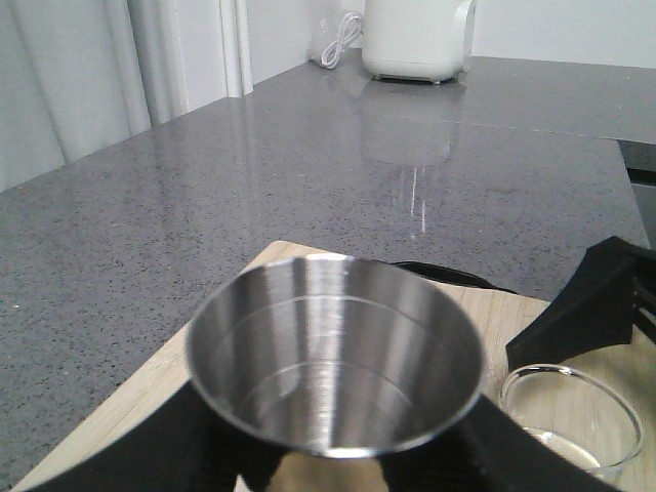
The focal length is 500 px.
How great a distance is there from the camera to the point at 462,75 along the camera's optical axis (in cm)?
107.4

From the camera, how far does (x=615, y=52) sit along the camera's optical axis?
1.15m

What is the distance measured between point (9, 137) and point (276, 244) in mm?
338

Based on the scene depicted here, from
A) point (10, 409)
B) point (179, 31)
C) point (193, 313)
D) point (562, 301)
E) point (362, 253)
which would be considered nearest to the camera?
point (562, 301)

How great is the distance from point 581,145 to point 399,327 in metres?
0.69

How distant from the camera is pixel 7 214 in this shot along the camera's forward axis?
49.4 centimetres

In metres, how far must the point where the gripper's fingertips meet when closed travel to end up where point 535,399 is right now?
0.17

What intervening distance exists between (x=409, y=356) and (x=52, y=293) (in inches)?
14.16

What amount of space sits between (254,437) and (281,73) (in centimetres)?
106.8

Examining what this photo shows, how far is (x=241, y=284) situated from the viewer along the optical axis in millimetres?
96

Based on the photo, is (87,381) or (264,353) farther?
(87,381)

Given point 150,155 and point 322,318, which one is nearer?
point 322,318

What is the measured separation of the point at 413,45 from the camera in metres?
0.95

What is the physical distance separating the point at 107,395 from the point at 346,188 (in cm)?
33.5

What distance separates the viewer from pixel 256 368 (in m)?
0.10

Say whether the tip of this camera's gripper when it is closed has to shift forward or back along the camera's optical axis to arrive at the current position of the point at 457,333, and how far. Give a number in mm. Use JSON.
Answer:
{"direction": "back", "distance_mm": 30}

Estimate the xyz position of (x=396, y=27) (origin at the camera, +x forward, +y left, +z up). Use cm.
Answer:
(95.8, -12.7, 37.3)

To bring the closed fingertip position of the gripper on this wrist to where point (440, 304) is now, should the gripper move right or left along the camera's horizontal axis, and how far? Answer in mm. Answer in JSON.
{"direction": "right", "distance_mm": 20}

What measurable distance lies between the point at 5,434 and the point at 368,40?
905 mm

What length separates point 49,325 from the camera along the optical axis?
1.152 feet

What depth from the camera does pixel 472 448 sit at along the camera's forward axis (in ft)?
0.24

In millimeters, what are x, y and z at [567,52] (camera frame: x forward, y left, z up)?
(1188, -556, 401)

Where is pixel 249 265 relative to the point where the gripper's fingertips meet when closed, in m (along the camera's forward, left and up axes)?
(0.270, 0.060, 0.002)

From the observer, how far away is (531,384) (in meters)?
0.24

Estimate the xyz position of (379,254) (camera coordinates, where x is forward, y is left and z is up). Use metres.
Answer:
(0.438, -0.044, -0.026)

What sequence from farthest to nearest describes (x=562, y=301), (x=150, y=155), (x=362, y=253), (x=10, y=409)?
1. (x=150, y=155)
2. (x=362, y=253)
3. (x=10, y=409)
4. (x=562, y=301)

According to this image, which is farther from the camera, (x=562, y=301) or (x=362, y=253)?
(x=362, y=253)
